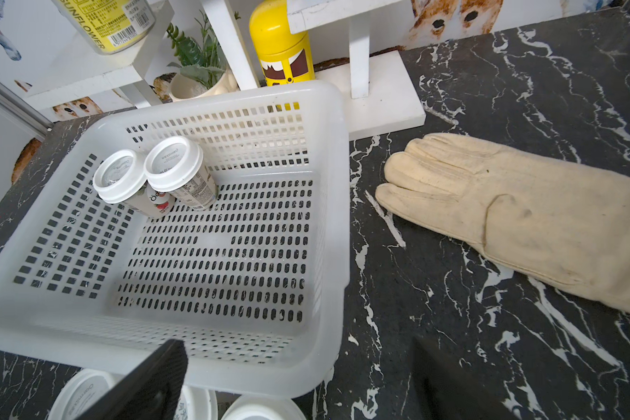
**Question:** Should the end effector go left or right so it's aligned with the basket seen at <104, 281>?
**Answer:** Left

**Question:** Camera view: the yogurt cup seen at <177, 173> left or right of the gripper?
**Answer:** Left

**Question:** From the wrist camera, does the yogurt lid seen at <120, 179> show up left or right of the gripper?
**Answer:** Left

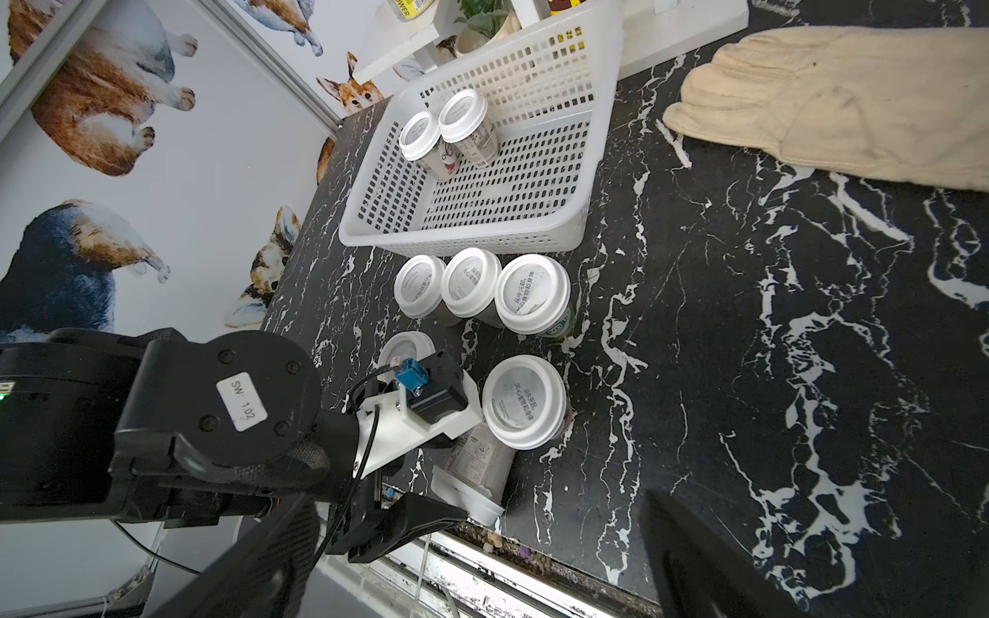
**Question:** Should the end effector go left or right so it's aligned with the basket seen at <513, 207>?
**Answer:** Right

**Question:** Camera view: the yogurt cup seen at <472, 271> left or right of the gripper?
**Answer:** Left

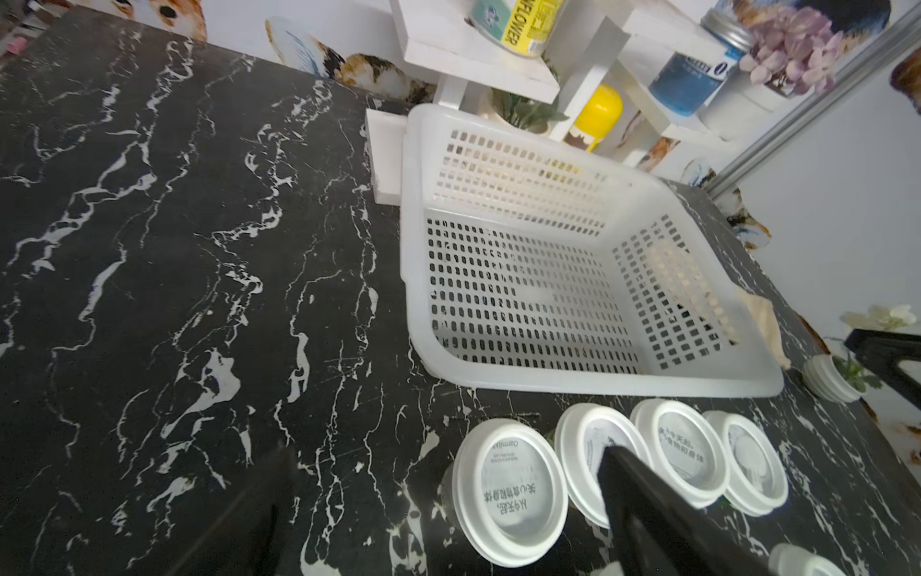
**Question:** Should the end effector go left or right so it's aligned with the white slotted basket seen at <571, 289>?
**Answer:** Right

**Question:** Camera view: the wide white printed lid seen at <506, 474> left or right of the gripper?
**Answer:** Right

